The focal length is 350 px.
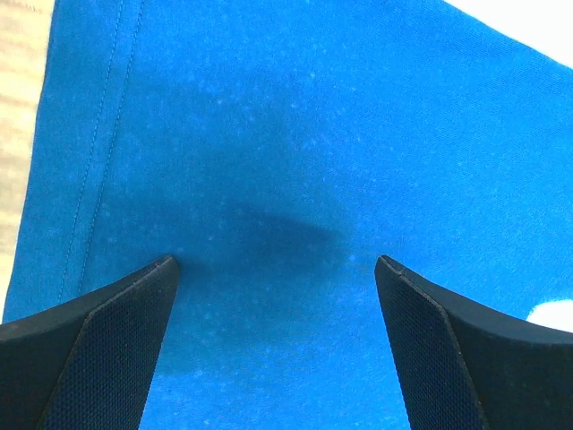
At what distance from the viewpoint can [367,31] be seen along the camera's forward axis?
0.15 meters

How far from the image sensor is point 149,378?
12.0 centimetres

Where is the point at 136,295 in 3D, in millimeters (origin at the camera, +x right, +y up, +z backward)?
(-48, -24, -111)

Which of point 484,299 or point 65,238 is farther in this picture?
point 484,299

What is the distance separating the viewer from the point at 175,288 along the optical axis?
0.482 ft

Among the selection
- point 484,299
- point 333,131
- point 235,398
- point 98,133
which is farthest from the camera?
point 484,299

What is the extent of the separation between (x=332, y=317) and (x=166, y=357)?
0.270 ft

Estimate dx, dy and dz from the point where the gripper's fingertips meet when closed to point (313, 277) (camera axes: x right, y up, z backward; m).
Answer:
(0.018, -0.009, -0.021)

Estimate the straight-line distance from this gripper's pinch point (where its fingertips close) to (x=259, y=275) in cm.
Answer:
1.8

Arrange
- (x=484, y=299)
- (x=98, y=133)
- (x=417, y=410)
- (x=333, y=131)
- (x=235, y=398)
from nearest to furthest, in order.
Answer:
(x=417, y=410), (x=98, y=133), (x=333, y=131), (x=235, y=398), (x=484, y=299)

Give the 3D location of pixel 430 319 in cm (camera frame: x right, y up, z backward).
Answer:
(3.7, -2.6, -9.2)

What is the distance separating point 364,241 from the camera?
0.567 feet

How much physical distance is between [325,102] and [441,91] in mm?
58

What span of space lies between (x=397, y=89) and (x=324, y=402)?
16.5cm

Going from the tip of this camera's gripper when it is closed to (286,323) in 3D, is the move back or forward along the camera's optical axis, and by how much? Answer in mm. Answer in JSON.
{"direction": "forward", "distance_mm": 24}

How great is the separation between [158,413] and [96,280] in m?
0.07

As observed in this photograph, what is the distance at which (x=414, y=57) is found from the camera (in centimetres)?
15.7

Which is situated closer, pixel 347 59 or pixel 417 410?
pixel 417 410

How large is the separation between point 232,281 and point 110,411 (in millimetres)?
74

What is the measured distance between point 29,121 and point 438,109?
0.17m

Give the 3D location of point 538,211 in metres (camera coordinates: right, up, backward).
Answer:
(0.140, 0.004, -0.194)

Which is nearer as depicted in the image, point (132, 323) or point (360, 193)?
point (132, 323)

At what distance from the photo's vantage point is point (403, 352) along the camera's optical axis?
11.4cm

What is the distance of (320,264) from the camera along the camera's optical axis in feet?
0.56

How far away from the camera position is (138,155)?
5.48 inches

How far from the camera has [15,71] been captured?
12.3cm

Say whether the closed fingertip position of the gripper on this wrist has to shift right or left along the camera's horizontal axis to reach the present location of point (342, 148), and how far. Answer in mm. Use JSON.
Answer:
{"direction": "right", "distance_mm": 31}
